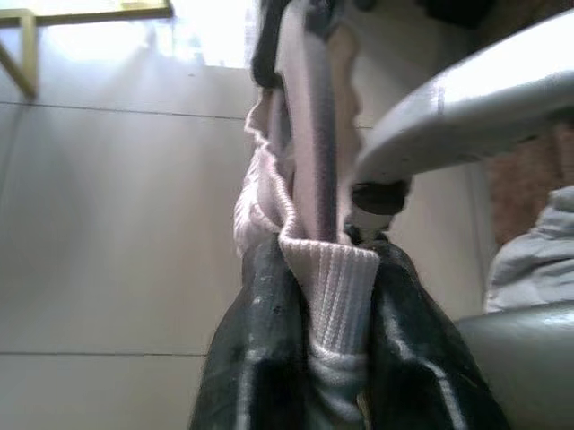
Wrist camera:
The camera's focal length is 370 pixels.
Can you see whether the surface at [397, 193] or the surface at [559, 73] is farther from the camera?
The surface at [397, 193].

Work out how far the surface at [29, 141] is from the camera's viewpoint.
85.7 centimetres.

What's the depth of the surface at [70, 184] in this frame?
84.8 centimetres.

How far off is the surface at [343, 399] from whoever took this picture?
6.3 centimetres.

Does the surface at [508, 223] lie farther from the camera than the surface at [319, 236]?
Yes.

